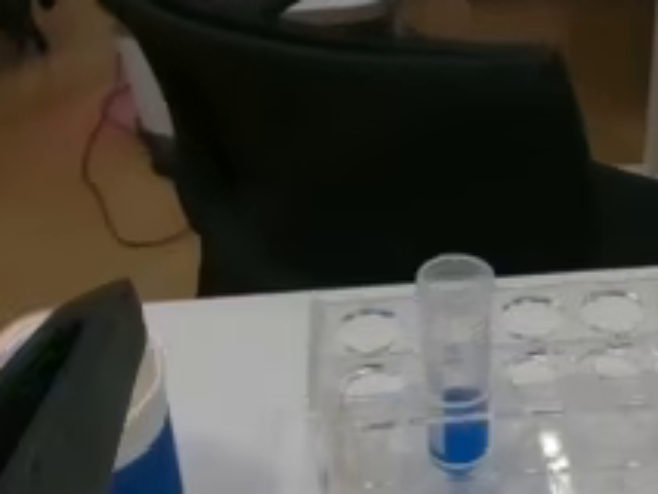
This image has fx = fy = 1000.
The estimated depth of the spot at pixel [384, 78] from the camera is 62.8 cm.
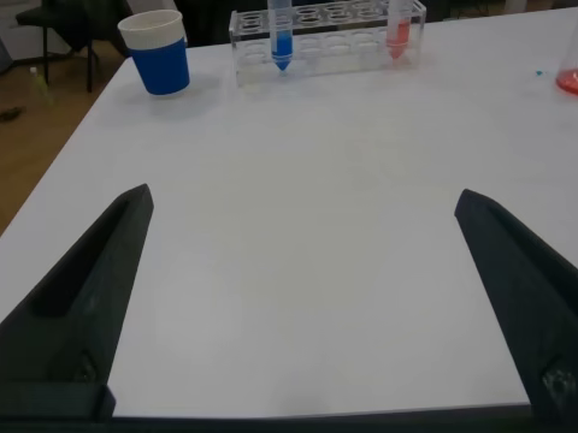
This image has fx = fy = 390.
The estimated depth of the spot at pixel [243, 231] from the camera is 31.5 cm.
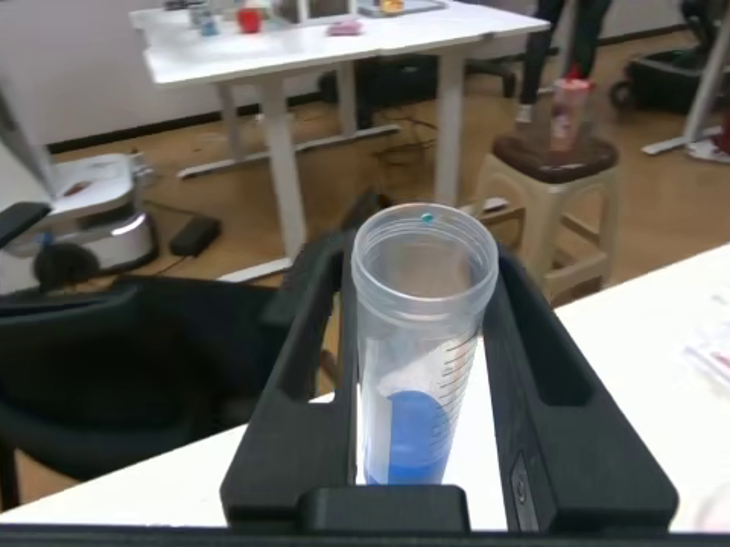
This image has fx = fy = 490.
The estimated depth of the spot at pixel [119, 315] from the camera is 40.2 cm.
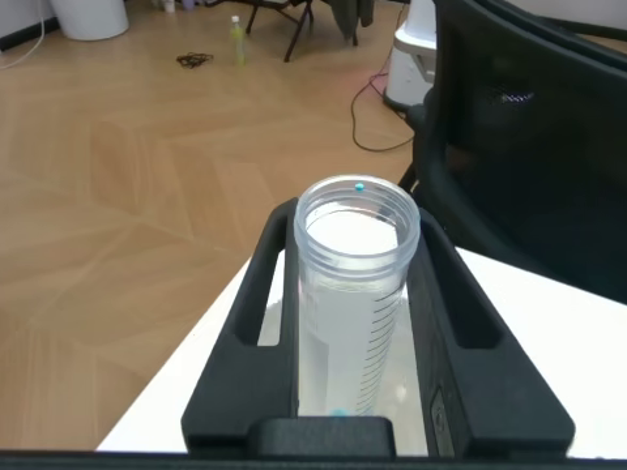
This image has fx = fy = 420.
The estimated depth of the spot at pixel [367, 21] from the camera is 214.8 cm.
